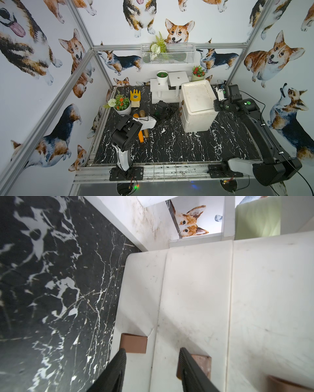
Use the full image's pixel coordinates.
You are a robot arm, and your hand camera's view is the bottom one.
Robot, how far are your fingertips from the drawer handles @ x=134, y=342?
5.4 centimetres

